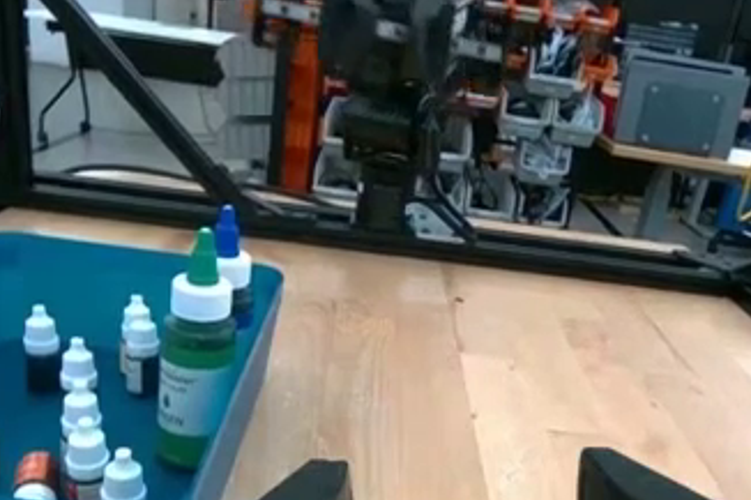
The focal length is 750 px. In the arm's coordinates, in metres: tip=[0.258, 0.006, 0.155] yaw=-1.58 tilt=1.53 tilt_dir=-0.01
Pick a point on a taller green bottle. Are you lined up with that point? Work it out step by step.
Taller green bottle: pixel (199, 332)
Spot straight below the gripper: below the image
Error right in the image ≈ -0.094 m
Error up in the image ≈ 0.227 m
Image right, in the arm's axes = (cos(yaw), sin(yaw)) = (cos(-1.58), sin(-1.58)) = (-0.009, -1.000)
Image up, in the arm's axes = (-sin(yaw), cos(yaw)) = (1.000, -0.009)
Move = error right × image right + error up × image up = -0.094 × (-0.009, -1.000) + 0.227 × (1.000, -0.009) = (0.228, 0.092) m
Goal = tip + move = (0.258, 0.006) + (0.228, 0.092) = (0.486, 0.098) m
Length of the move = √(0.228² + 0.092²) = 0.246 m
Lined up (within 0.02 m)? 0.246 ≥ 0.02, so no
